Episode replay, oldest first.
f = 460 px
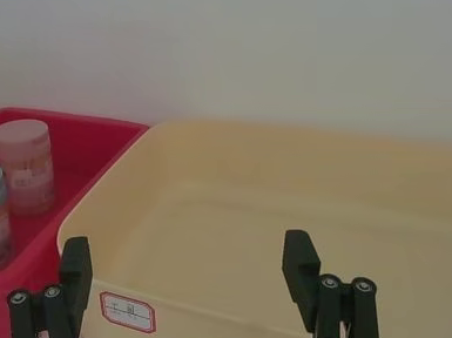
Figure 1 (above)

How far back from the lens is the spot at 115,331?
24.4 cm
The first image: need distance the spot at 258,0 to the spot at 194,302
25.8 cm
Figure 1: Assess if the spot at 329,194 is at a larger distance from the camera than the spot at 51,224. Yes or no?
Yes
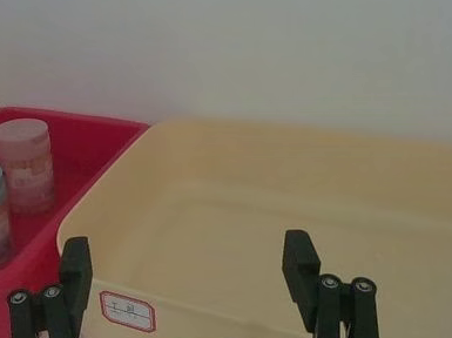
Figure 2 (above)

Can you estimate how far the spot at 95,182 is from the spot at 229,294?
13.1 cm
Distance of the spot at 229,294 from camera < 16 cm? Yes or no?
No
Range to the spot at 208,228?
42.4 cm
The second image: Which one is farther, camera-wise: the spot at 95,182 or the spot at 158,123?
The spot at 158,123
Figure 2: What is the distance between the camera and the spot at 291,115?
44.6 cm
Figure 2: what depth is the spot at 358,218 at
45.1 cm
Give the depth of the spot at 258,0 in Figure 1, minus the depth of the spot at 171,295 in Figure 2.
5.4 cm
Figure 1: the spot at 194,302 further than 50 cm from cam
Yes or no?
No
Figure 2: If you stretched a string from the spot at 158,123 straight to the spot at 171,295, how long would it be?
16.4 cm
